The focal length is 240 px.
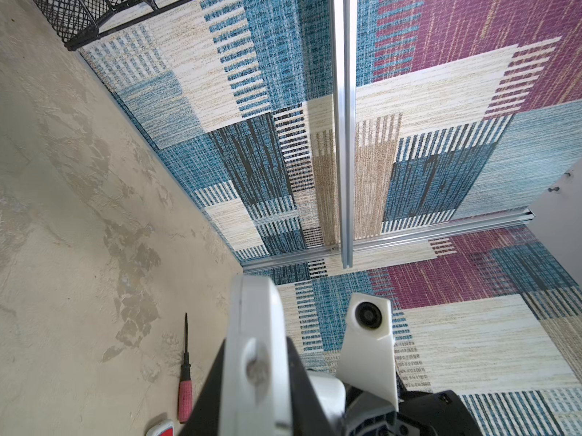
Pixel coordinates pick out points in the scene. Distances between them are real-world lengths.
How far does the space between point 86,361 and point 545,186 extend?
3.600ft

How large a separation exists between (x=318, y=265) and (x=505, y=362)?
0.521m

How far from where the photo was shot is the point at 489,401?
0.676 meters

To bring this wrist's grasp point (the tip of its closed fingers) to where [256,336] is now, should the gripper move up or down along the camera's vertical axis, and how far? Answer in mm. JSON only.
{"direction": "up", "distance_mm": 18}

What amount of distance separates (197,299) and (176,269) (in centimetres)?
9.6

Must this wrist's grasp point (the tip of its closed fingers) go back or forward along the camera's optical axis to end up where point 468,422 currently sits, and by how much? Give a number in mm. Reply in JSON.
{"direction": "forward", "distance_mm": 145}

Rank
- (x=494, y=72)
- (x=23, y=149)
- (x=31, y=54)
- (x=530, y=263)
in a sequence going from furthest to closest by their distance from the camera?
1. (x=530, y=263)
2. (x=494, y=72)
3. (x=31, y=54)
4. (x=23, y=149)

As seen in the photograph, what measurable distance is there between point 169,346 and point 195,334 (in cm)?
9.5

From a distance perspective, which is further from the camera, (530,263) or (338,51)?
(530,263)

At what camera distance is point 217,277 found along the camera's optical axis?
2.172 feet

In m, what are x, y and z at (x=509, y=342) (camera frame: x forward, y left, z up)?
(0.732, -0.556, -0.299)

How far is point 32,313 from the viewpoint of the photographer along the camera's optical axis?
0.206 meters

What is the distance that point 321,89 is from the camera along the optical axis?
0.465 meters

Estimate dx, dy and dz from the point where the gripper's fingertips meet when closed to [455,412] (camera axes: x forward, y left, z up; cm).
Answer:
(15.1, -15.8, -11.3)

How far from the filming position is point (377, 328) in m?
0.223

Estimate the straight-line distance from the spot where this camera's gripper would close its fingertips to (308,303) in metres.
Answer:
0.801

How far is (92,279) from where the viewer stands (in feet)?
0.908

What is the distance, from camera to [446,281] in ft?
2.725

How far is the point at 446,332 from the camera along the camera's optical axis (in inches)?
30.00

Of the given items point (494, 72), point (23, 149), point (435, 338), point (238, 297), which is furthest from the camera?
point (435, 338)

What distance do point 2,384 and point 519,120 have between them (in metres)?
0.875

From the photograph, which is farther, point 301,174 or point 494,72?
point 301,174

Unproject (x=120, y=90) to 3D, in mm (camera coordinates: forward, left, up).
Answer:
(388, 302, 213)

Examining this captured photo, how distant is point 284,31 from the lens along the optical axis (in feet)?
1.244

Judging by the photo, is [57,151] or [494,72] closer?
[57,151]

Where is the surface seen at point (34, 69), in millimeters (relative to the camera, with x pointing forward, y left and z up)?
(241, 302, 164)

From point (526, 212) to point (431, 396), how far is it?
87.3 centimetres
